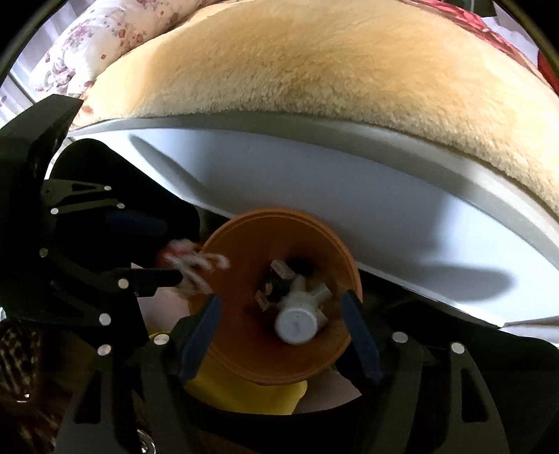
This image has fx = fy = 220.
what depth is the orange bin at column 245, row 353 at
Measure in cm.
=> 30.4 centimetres.
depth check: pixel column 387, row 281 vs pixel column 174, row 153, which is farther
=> Pixel column 387, row 281.
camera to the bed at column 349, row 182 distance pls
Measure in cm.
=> 18.7 centimetres.
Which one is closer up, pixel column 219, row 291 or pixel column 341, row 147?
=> Pixel column 341, row 147.
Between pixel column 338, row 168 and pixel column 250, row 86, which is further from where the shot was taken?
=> Pixel column 338, row 168.
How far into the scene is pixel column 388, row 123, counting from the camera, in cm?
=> 8.1 centimetres.
